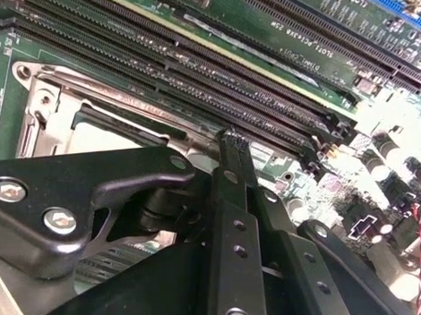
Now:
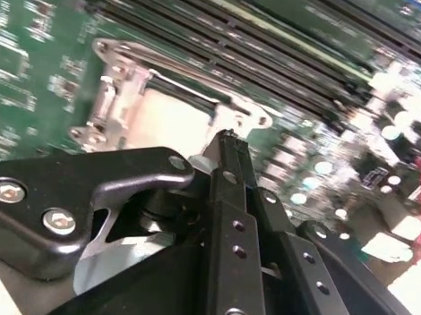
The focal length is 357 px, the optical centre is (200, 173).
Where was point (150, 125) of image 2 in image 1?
hidden
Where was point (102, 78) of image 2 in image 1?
[26, 109]
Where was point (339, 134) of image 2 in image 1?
[317, 177]
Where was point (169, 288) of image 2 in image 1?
on the gripper
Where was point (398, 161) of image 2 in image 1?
[389, 205]
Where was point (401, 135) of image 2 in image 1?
[393, 175]
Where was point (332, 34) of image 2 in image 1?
[305, 55]
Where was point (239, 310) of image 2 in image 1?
on the gripper
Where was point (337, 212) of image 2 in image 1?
hidden
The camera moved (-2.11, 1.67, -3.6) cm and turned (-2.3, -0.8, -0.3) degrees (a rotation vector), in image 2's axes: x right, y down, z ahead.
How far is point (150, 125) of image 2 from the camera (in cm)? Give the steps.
In image 1: hidden, so can't triangulate
Estimated depth: about 19.8 cm
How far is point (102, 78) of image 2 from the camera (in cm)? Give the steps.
In image 1: (26, 109)
Lens distortion: small
Corrected for the turn = (26, 109) rotated by (2.3, 0.8, 0.3) degrees = (31, 94)
Disparity in x = 31 - 102 = -71 px
Pixels from centre = 31 - 200 = -169 px
Depth = (focal length * move right - pixels from centre * move ahead) / disparity = (357 * (-2.11) - (-169) * (-3.6)) / (-71) = (-753.27 - 608.4) / (-71) = -1361.67 / (-71) = 19.2 cm
